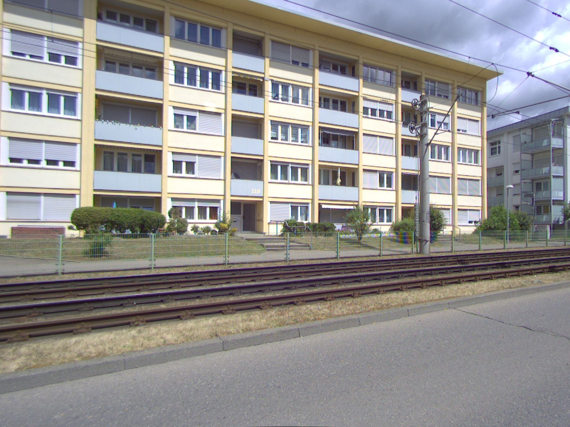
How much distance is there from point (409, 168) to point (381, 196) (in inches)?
142

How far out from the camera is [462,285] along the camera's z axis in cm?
794

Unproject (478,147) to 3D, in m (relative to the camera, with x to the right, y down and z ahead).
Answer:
(17.75, -5.80, 31.83)

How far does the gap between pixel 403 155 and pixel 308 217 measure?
383 inches

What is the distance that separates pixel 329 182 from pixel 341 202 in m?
1.74

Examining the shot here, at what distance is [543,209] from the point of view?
1589 inches

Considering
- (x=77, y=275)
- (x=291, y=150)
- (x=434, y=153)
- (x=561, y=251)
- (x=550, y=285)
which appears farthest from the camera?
(x=434, y=153)

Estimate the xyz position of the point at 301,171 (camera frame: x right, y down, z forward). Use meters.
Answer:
(1.21, -2.85, 24.95)

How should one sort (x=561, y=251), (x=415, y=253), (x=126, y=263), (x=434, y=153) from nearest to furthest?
(x=126, y=263), (x=415, y=253), (x=561, y=251), (x=434, y=153)

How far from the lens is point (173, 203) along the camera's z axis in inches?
840

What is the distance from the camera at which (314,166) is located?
24.5 metres

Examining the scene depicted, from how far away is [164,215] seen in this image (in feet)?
67.1

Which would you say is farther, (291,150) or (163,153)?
(291,150)

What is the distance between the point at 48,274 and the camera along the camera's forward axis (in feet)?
32.9

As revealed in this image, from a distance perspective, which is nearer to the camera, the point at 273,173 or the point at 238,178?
the point at 238,178

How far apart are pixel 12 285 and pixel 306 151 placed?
18919mm

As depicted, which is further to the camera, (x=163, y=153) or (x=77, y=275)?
(x=163, y=153)

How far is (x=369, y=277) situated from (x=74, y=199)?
16403 mm

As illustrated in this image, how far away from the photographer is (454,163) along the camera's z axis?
1188 inches

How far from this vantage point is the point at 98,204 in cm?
2014

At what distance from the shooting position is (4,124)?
1775cm

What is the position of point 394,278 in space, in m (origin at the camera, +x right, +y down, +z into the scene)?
(3.13, 1.78, 9.95)

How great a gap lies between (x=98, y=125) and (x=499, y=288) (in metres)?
19.9
